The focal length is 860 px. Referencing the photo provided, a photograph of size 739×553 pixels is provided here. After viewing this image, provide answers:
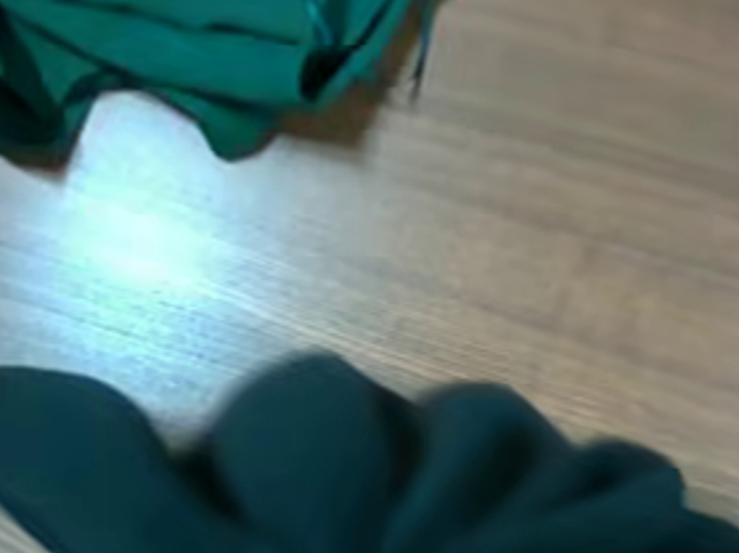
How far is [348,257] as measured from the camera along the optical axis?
0.468m

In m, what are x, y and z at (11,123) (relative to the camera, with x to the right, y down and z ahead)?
(-0.190, -0.081, 0.467)

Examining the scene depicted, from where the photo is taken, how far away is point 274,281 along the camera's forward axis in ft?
1.535

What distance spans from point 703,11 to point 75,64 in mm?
347

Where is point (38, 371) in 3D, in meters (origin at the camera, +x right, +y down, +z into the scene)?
(-0.179, 0.052, 0.463)

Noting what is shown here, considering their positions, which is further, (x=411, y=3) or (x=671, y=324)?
(x=411, y=3)

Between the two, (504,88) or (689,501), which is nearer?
(689,501)

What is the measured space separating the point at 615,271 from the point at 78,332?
291 mm

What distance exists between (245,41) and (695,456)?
31.6cm

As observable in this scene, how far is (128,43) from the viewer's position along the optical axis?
47.0 centimetres

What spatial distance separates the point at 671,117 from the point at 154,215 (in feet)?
0.942

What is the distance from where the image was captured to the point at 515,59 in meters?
0.487

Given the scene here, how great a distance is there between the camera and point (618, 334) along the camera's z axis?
0.449 m

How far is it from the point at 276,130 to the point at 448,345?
153 mm

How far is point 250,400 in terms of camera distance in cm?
44.5

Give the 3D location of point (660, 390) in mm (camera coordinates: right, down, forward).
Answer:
(151, 59, 441)

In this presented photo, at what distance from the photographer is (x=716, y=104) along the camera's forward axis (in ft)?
1.551

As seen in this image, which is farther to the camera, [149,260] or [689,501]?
[149,260]

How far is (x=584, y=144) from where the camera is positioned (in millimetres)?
473

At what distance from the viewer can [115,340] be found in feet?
1.531

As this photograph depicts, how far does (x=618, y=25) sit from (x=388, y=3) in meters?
0.128
